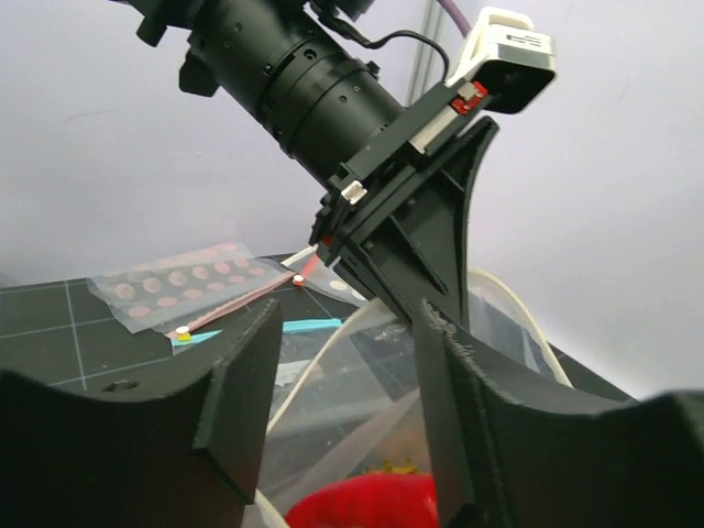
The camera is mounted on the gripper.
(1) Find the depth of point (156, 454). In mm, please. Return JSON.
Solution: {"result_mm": 61}
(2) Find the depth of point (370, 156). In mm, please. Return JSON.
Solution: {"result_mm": 181}
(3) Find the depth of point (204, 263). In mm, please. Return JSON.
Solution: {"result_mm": 703}
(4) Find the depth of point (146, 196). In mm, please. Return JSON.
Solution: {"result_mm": 682}
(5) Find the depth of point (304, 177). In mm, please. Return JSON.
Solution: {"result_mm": 826}
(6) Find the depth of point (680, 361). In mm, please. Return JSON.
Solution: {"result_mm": 564}
